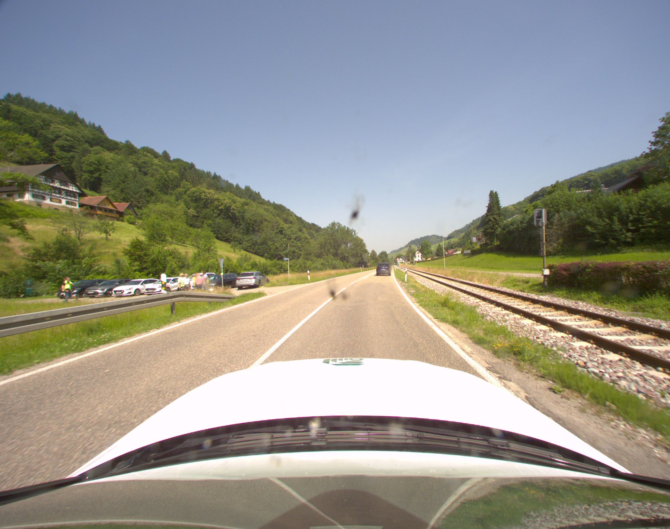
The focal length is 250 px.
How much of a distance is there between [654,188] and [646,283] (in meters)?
45.5

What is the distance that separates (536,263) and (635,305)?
43342 millimetres

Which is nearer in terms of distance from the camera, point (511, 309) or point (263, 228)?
point (511, 309)

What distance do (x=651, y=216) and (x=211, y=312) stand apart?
186 ft

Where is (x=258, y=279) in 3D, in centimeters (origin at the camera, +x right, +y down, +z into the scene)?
(-705, 142, 2181)

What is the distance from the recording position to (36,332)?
4378mm

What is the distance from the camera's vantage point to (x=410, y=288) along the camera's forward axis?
51.6 feet

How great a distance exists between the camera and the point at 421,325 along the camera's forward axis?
248 inches

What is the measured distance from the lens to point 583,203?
44963 millimetres

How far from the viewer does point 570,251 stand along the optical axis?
4300 cm

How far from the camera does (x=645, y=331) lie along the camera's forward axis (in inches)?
209

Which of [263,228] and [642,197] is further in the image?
[263,228]

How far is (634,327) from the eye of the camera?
5.61m

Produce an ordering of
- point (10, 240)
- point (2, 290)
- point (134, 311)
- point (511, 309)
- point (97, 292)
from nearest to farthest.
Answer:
point (134, 311) → point (511, 309) → point (97, 292) → point (2, 290) → point (10, 240)

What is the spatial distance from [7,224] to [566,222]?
80851 millimetres

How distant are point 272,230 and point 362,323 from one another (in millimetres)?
71522

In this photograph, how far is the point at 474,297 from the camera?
11.4 m

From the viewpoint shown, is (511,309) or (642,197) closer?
(511,309)

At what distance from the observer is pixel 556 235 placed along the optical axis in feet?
150

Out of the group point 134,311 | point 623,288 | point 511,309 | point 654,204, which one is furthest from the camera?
point 654,204

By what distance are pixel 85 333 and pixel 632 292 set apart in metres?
18.2

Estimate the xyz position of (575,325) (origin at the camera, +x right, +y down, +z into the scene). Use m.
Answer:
(5.86, 1.54, 6.23)

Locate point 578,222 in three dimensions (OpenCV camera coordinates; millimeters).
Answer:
(40207, -6784, 42130)
